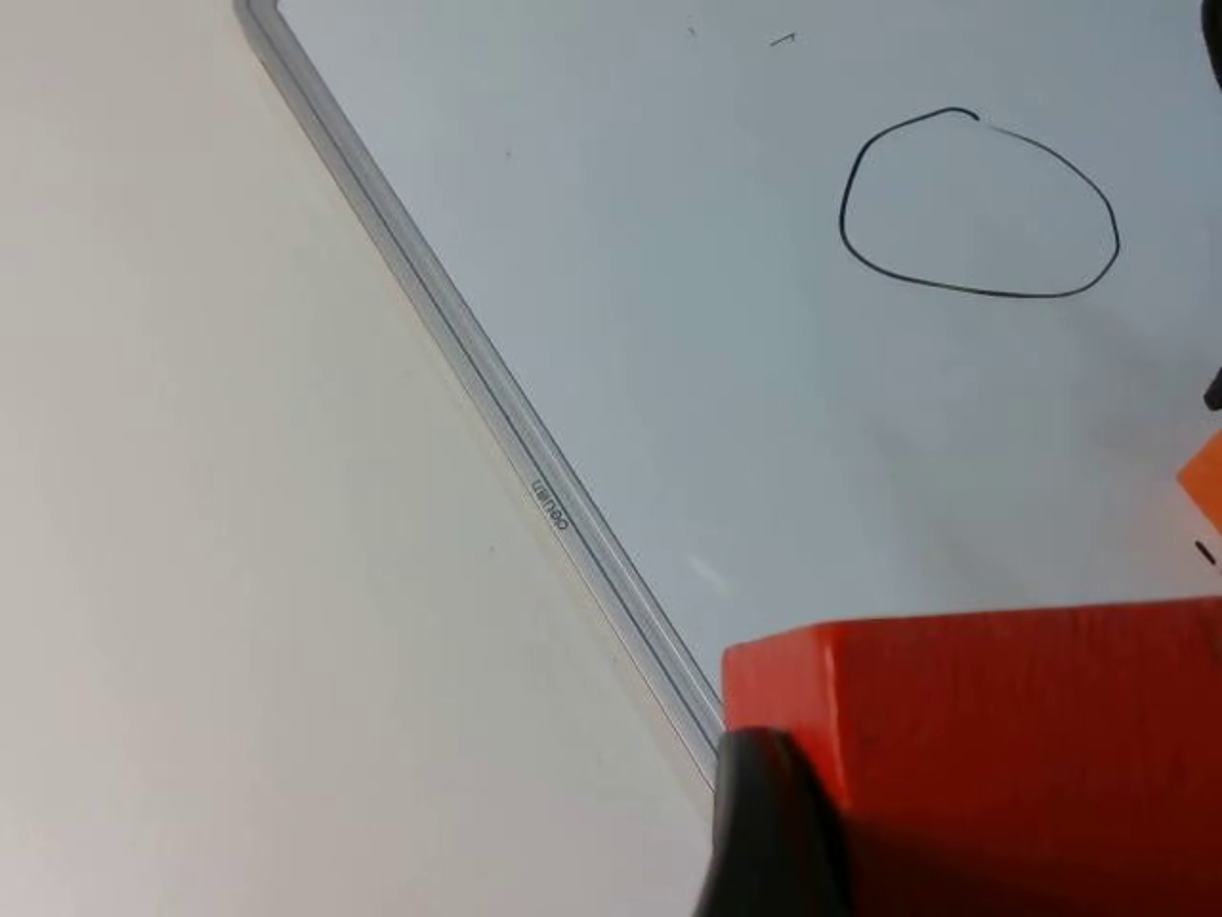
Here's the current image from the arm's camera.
What gripper opening do I need for the hand-drawn black circle at (982,201)? Use m. Roughly is fine.

0.11

